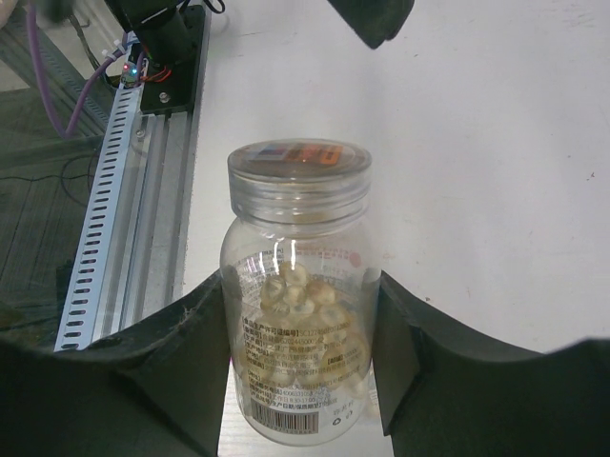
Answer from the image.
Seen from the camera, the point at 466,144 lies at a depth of 39.2 cm.
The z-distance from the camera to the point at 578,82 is 40.6 cm.
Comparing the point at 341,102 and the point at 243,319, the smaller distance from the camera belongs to the point at 243,319.
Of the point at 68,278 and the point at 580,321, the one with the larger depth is the point at 68,278.
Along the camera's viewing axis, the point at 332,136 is 41.8 cm out.
